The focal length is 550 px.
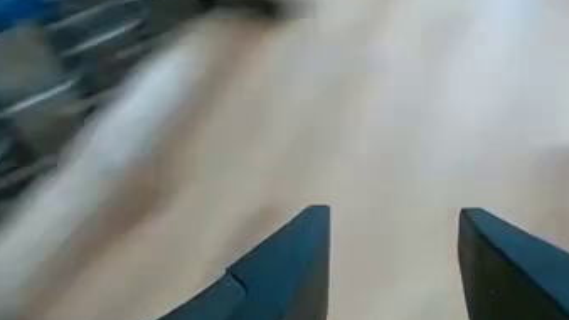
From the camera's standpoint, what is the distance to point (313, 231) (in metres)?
0.092

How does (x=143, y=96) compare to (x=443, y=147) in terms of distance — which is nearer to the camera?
(x=443, y=147)

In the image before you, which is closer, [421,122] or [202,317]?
[202,317]

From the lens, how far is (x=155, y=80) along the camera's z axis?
35.7 centimetres

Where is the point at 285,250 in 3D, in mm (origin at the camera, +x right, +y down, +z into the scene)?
(0, 14, 85)

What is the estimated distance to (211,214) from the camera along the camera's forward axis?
0.262 m

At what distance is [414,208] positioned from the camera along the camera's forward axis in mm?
235

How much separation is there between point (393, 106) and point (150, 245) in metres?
0.138

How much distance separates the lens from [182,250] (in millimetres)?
251

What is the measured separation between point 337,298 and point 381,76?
141 mm

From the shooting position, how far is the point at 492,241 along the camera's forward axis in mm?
84

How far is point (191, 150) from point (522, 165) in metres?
0.168

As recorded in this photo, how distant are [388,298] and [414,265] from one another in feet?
0.059

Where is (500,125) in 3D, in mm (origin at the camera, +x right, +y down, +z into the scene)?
(106, -17, 257)

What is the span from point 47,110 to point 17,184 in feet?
0.116

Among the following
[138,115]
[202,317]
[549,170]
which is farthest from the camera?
[138,115]

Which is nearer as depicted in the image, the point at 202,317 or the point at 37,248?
the point at 202,317

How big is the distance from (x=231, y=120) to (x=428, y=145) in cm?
11.2

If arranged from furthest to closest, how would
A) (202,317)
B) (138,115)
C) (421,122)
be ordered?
(138,115) > (421,122) > (202,317)

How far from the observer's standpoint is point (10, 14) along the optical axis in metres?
0.234

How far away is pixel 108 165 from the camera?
1.003 feet

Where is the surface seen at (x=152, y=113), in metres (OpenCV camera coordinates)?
(-0.076, -0.028, 0.330)

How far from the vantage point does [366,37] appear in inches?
13.24
